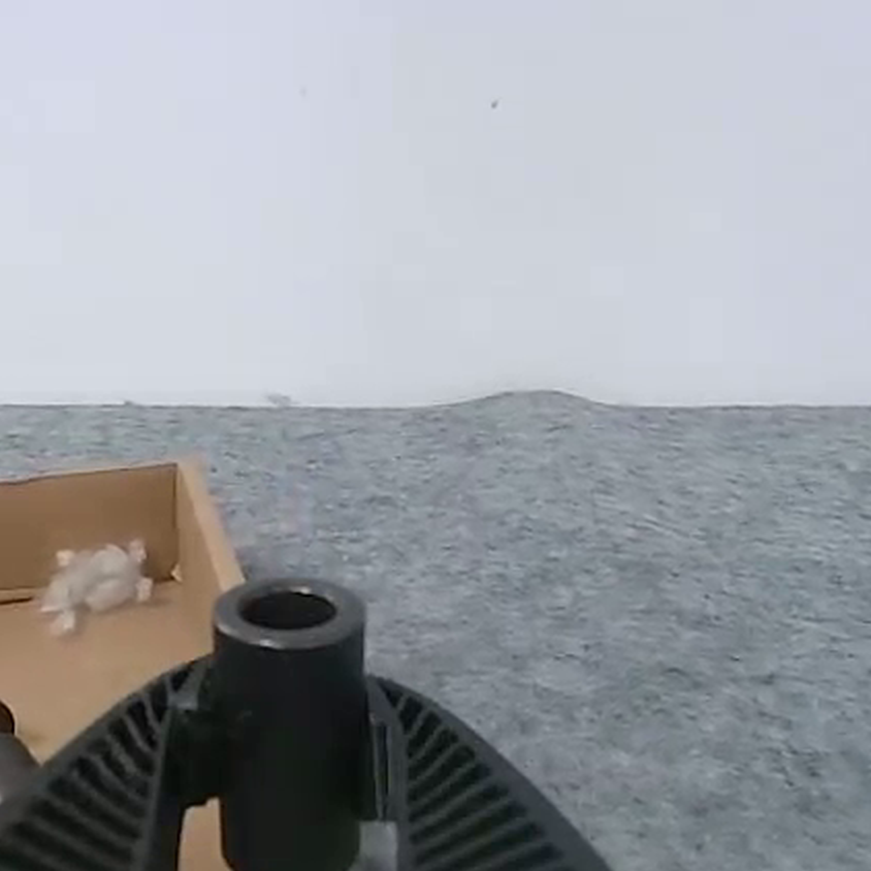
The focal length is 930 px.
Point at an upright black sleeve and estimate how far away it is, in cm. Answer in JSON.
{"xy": [289, 661], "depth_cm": 10.9}
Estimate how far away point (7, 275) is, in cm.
41.3
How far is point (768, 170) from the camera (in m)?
0.39
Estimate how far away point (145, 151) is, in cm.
39.0
